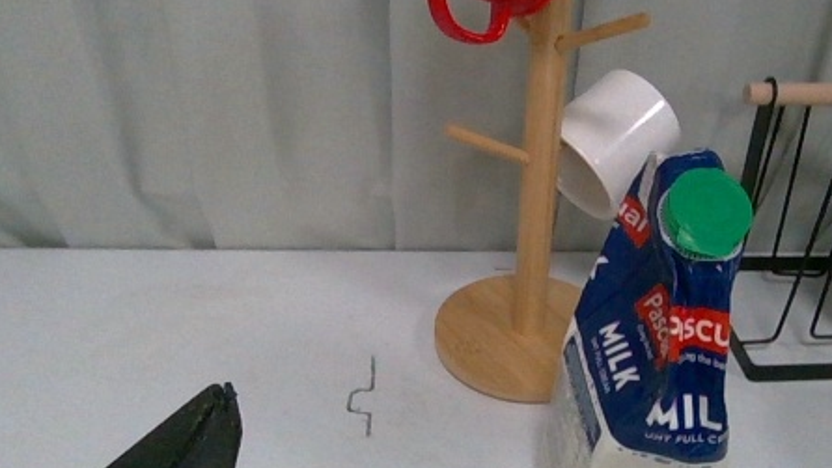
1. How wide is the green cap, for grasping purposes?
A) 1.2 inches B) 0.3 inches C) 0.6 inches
A)
